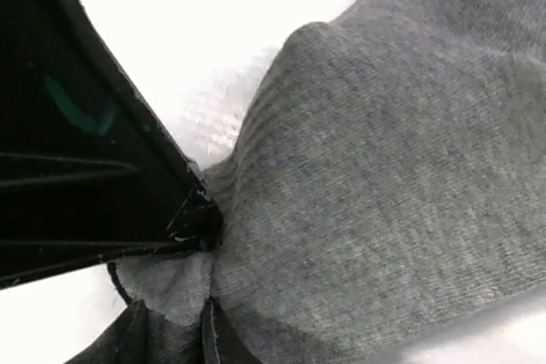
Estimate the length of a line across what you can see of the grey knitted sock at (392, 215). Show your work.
Real size ~ 7.7 cm
Edge pixels: (303, 27), (444, 323)
Apparent size = sqrt((444 - 303)**2 + (323 - 27)**2) = 328 px
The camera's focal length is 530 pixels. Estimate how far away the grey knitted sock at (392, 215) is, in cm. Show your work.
Distance = focal length * real size / apparent size = 530 * 7.7 / 328 = 12.4 cm
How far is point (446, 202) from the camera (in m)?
0.119
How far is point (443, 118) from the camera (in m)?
0.120
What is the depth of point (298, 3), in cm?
16.0
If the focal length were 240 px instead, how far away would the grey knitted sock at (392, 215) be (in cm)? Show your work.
Distance = focal length * real size / apparent size = 240 * 7.7 / 328 = 5.6 cm
